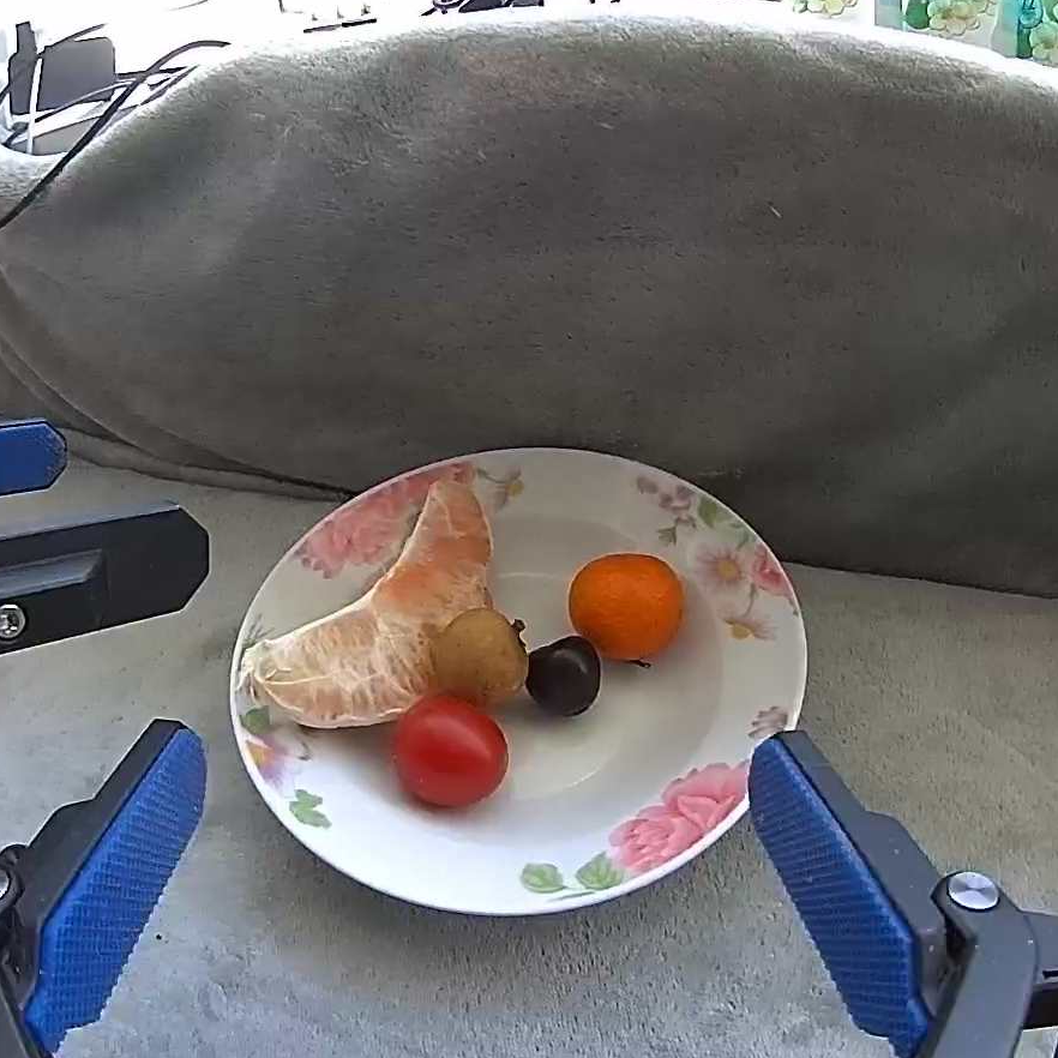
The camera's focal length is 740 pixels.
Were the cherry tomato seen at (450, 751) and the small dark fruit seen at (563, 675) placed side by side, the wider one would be the cherry tomato.
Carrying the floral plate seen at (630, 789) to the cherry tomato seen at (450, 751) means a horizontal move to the left in the frame.
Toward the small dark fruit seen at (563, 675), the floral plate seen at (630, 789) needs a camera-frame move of 0.7 inches to the left, 1.2 inches up and 0.8 inches forward.
